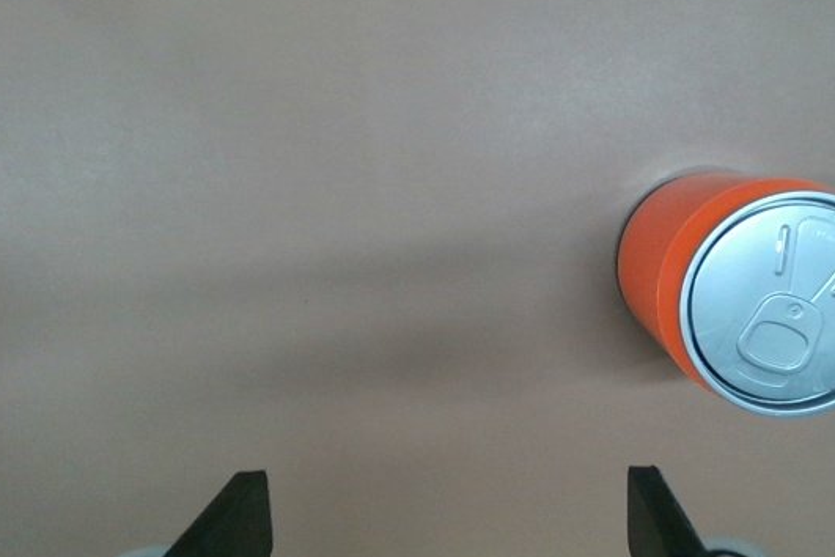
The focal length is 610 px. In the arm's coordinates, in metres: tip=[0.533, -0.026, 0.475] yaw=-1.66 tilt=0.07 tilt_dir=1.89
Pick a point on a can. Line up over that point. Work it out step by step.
Can: at (771, 284)
Where the gripper would land: (503, 247)
Offset right in the image ≈ 0.198 m
Offset up in the image ≈ -0.001 m
Image right, in the arm's axes = (cos(yaw), sin(yaw)) = (cos(-1.66), sin(-1.66)) = (-0.089, -0.996)
Image up, in the arm's axes = (-sin(yaw), cos(yaw)) = (0.996, -0.089)
Move = offset right · image right + offset up · image up = 0.198 · (-0.089, -0.996) + (-0.001) · (0.996, -0.089) = (-0.019, -0.197) m
Goal = tip + move = (0.533, -0.026) + (-0.019, -0.197) = (0.514, -0.223) m
Length of the move = √((-0.019)² + (-0.197)²) = 0.198 m
Lined up to begin with (within 0.02 m)? 0.198 ≥ 0.02, so no
